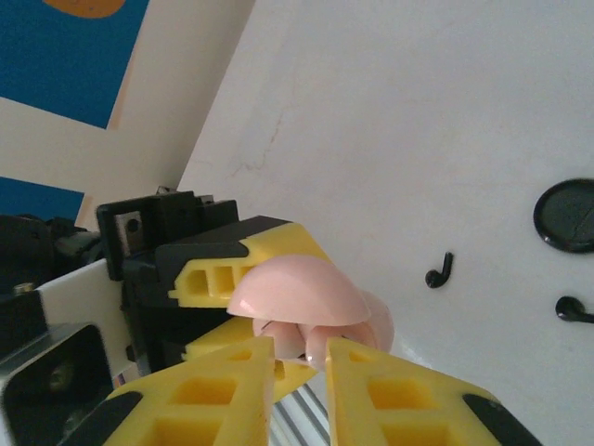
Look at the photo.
Q1. Which is closest to the gripper fingers — the case or the black round disc?
A1. The case

